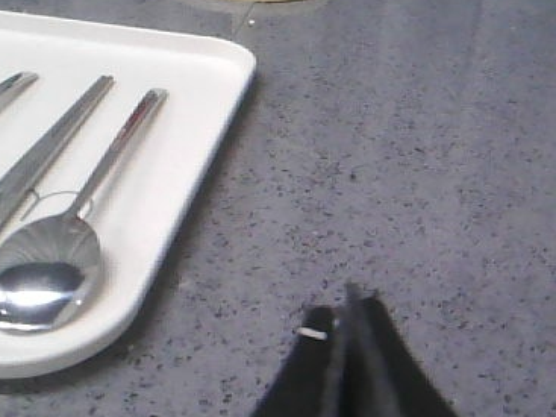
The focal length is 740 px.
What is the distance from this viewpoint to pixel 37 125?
36.8 cm

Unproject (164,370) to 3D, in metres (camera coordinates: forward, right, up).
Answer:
(0.239, -0.035, -0.050)

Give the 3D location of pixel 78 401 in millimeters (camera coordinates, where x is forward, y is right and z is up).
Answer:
(228, -58, -56)

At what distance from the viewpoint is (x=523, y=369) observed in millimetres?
243

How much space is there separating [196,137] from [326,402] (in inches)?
11.31

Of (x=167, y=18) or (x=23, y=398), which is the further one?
(x=167, y=18)

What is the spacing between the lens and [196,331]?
0.831ft

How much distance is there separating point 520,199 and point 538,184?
1.9 cm

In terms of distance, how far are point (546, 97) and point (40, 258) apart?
0.302 metres

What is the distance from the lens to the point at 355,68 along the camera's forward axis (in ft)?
1.474

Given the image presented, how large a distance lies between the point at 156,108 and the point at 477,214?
0.173 metres

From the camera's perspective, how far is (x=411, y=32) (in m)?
0.510

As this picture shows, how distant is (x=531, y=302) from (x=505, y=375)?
4.1cm

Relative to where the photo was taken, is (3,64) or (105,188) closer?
(105,188)

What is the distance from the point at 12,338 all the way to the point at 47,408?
0.032 meters

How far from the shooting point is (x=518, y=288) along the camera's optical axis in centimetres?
27.7

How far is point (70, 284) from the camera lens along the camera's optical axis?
0.850ft

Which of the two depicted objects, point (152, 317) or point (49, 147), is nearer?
point (152, 317)

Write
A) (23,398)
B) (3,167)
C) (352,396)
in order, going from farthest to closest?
(3,167) → (23,398) → (352,396)

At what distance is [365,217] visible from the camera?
0.313 m

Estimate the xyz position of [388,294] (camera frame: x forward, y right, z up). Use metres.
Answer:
(0.272, 0.040, -0.031)

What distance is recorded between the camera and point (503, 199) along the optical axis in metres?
0.330

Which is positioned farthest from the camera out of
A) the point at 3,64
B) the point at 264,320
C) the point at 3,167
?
the point at 3,64
